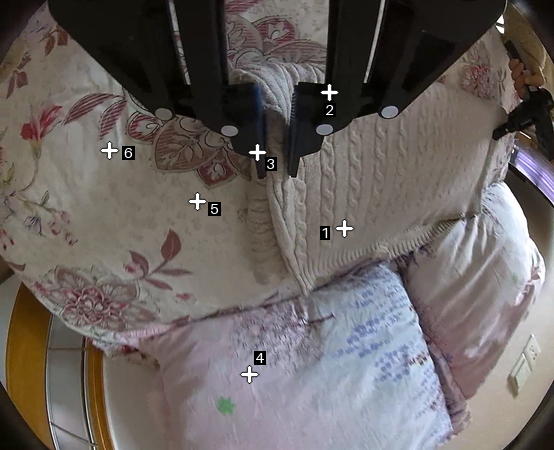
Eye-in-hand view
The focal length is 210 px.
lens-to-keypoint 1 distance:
22 cm
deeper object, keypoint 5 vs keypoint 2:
keypoint 5
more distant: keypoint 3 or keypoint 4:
keypoint 4
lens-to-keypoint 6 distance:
11 cm
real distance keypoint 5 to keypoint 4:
20 cm
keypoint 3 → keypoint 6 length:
11 cm
